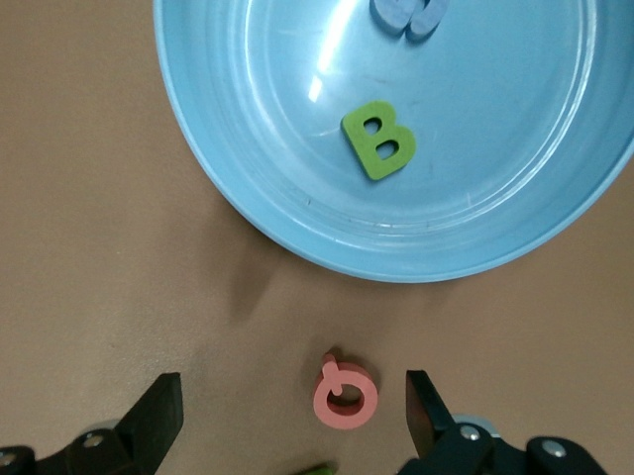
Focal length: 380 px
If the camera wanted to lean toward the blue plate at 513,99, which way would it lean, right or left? Right
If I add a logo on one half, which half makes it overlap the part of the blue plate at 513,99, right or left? Right
